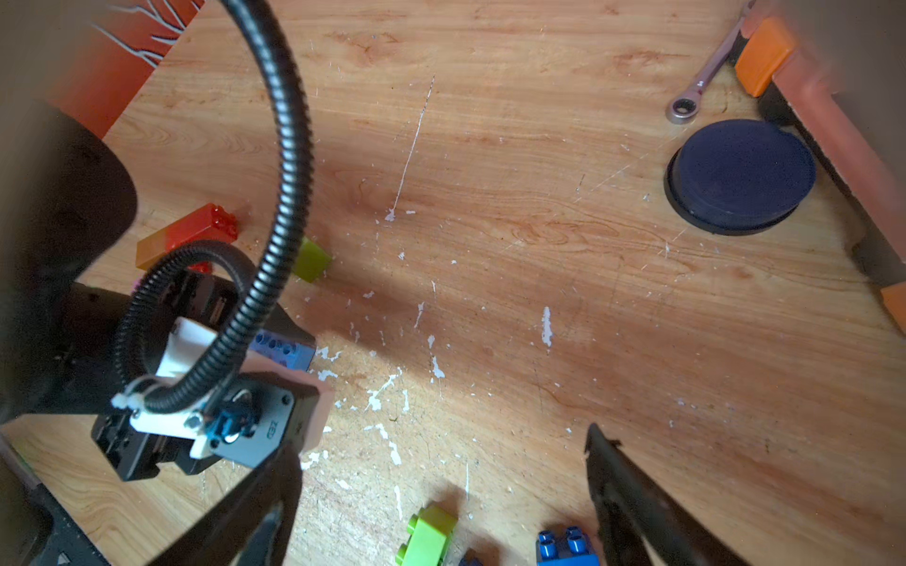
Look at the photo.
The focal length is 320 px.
Prompt: Which side of the blue lego brick @ (288, 352) is the midpoint between the blue lego brick @ (288, 352) and the lime green lego brick @ (432, 525), left or right?
Response: right

Prompt: If I'm facing the camera, should I look to my right or left of the blue lego brick @ (288, 352) to find the lime green lego brick @ (432, 525)?
Response: left

